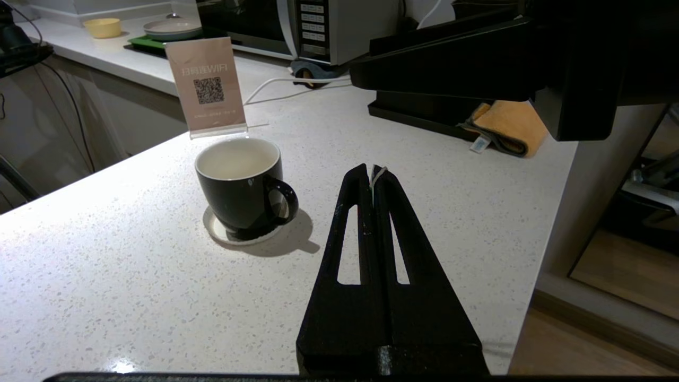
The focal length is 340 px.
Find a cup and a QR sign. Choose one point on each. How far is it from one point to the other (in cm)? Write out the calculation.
Cup: pixel (239, 166), depth ≈ 41.0 cm
QR sign: pixel (208, 85), depth ≈ 57.2 cm
Gap across the image ≈ 18.0 cm
Depth gap = 57.2 - 41.0 = 16.2 cm
Distance = √(gap across the image² + depth gap²) = √(18.0² + 16.2²) = 24.2 cm
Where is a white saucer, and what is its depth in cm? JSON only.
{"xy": [223, 235], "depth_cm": 41.5}
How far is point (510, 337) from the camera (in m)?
0.313
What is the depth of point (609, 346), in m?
1.219
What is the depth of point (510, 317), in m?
0.330
